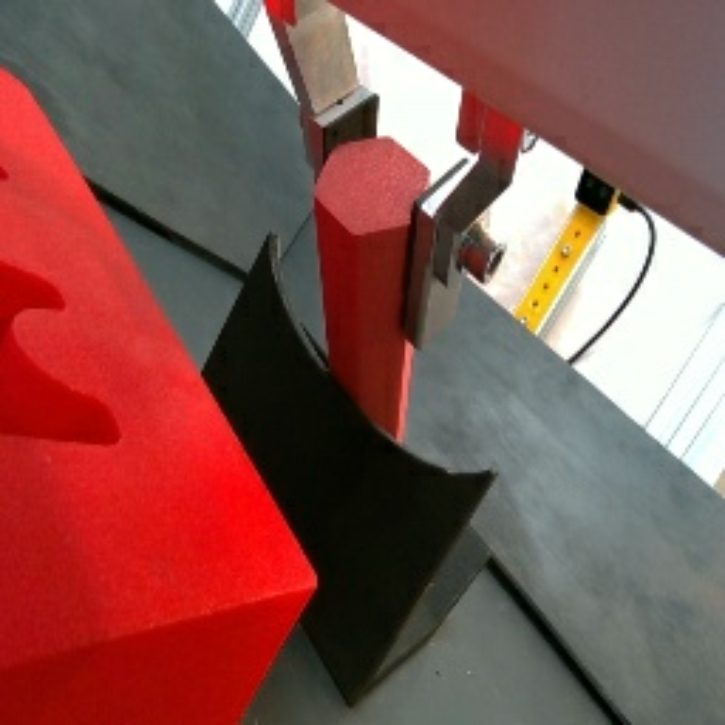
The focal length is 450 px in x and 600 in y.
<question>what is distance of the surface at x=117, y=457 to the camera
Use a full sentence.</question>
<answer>The estimated depth of the surface at x=117, y=457 from the camera is 7.0 cm.</answer>
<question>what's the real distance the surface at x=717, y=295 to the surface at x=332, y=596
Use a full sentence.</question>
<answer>Between the surface at x=717, y=295 and the surface at x=332, y=596, the distance is 54.3 cm.</answer>
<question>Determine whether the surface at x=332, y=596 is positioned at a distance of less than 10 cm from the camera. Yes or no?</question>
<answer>no</answer>
